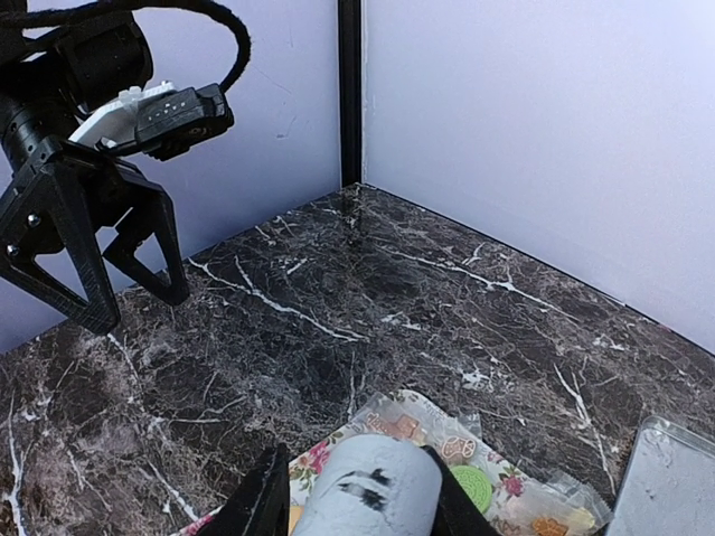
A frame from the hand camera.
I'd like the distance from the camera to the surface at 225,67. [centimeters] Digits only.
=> 47.9
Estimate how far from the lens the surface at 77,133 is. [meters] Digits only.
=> 0.165
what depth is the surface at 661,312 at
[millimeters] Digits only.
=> 419
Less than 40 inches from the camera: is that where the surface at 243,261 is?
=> Yes.
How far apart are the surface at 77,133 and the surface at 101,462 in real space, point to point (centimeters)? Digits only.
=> 27.5
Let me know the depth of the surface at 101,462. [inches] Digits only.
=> 10.1
